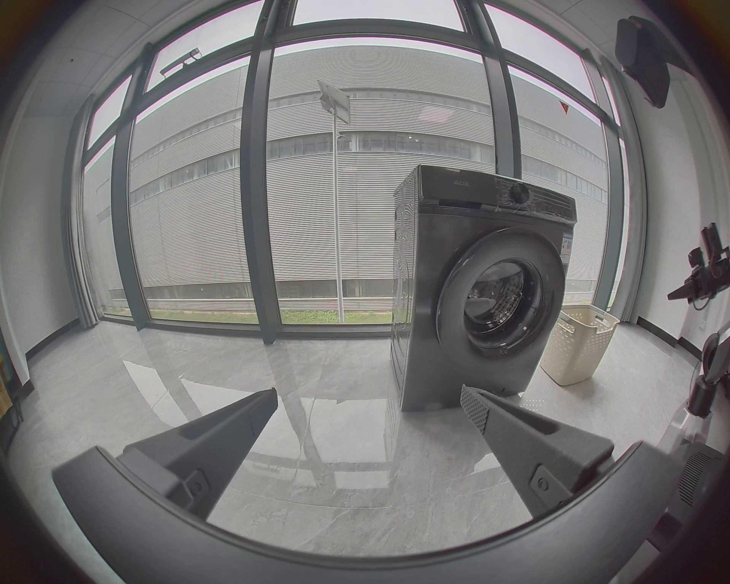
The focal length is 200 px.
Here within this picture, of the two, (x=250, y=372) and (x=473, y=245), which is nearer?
(x=473, y=245)

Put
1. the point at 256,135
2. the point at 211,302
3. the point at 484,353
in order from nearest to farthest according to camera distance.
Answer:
the point at 484,353 < the point at 256,135 < the point at 211,302

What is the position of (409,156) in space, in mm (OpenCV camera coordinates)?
(257, -765, 966)

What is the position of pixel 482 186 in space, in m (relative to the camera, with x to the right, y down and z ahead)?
(0.305, -0.272, 0.427)

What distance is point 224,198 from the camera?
1.03 metres

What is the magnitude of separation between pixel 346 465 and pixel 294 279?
1021 mm

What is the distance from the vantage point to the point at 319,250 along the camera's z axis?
115.3cm

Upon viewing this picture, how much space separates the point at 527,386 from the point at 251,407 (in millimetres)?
1054

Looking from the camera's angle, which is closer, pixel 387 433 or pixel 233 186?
pixel 387 433

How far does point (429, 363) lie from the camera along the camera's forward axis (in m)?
0.60

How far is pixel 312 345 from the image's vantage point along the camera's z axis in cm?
118.4

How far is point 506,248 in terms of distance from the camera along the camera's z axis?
48.0cm

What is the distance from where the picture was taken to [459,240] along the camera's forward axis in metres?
0.47

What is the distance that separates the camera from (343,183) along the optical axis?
1.02 metres

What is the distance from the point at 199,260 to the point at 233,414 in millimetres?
1600

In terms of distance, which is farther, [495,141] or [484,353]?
[495,141]

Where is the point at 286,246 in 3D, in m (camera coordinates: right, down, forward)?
(-0.468, -0.272, 1.140)

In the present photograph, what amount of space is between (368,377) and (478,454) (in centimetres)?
57.1

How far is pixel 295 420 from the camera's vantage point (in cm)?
66.6

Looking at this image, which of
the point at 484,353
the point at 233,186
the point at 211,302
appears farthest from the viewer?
the point at 211,302

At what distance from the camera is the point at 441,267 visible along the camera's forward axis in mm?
500

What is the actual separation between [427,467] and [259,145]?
5.354ft

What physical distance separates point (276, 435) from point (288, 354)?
0.53 meters
